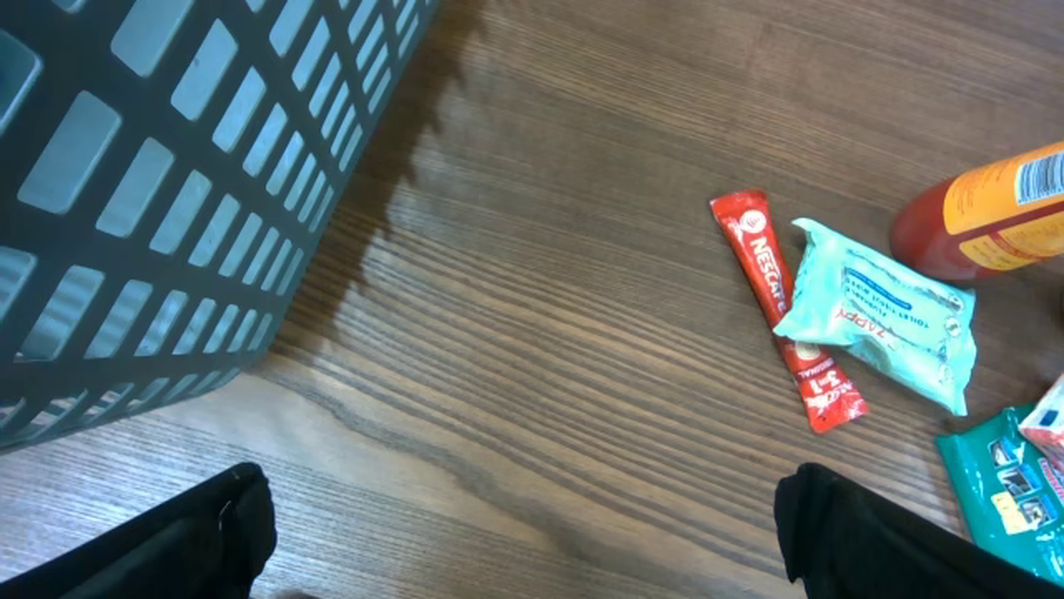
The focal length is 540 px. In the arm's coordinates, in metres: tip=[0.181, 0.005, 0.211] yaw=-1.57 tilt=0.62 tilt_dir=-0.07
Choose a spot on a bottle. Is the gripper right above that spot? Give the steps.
Bottle: at (981, 227)
Going straight down, the gripper lands at: (512, 419)
Error right in the image ≈ 0.246 m
Error up in the image ≈ 0.106 m
Image right, in the arm's axes = (cos(yaw), sin(yaw)) = (cos(-1.57), sin(-1.57)) = (0.001, -1.000)
Image up, in the arm's axes = (-sin(yaw), cos(yaw)) = (1.000, 0.001)
Move = error right × image right + error up × image up = 0.246 × (0.001, -1.000) + 0.106 × (1.000, 0.001) = (0.106, -0.246) m
New position = tip + move = (0.181, 0.005) + (0.106, -0.246) = (0.287, -0.241) m
Length of the move = √(0.106² + (-0.246)²) = 0.268 m
Lined up (within 0.02 m)? 0.268 ≥ 0.02, so no
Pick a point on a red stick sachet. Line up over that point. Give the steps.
Red stick sachet: at (833, 398)
Going straight down, the gripper lands at: (512, 419)
Error right in the image ≈ 0.189 m
Error up in the image ≈ 0.014 m
Image right, in the arm's axes = (cos(yaw), sin(yaw)) = (cos(-1.57), sin(-1.57)) = (0.001, -1.000)
Image up, in the arm's axes = (-sin(yaw), cos(yaw)) = (1.000, 0.001)
Move = error right × image right + error up × image up = 0.189 × (0.001, -1.000) + 0.014 × (1.000, 0.001) = (0.014, -0.189) m
New position = tip + move = (0.181, 0.005) + (0.014, -0.189) = (0.195, -0.184) m
Length of the move = √(0.014² + (-0.189)²) = 0.190 m
Already lined up (within 0.02 m)? 0.190 ≥ 0.02, so no
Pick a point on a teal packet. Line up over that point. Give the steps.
Teal packet: at (873, 308)
Going straight down, the gripper lands at: (512, 419)
Error right in the image ≈ 0.202 m
Error up in the image ≈ 0.065 m
Image right, in the arm's axes = (cos(yaw), sin(yaw)) = (cos(-1.57), sin(-1.57)) = (0.001, -1.000)
Image up, in the arm's axes = (-sin(yaw), cos(yaw)) = (1.000, 0.001)
Move = error right × image right + error up × image up = 0.202 × (0.001, -1.000) + 0.065 × (1.000, 0.001) = (0.065, -0.202) m
New position = tip + move = (0.181, 0.005) + (0.065, -0.202) = (0.246, -0.197) m
Length of the move = √(0.065² + (-0.202)²) = 0.212 m
Already lined up (within 0.02 m)? 0.212 ≥ 0.02, so no
